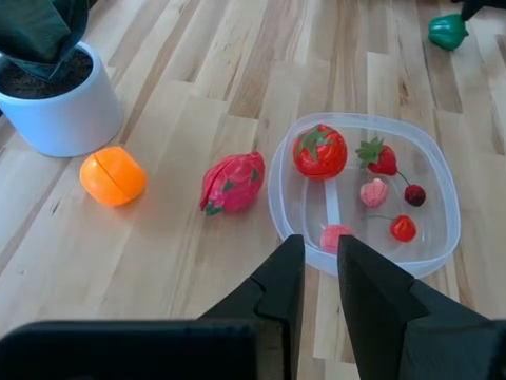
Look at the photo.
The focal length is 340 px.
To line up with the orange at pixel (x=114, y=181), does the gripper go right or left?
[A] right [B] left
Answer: B
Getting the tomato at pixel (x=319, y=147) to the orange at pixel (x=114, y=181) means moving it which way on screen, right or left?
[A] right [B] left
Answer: B
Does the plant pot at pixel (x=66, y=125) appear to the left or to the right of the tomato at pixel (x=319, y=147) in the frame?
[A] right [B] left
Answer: B
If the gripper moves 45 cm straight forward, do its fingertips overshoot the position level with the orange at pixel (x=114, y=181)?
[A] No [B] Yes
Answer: B
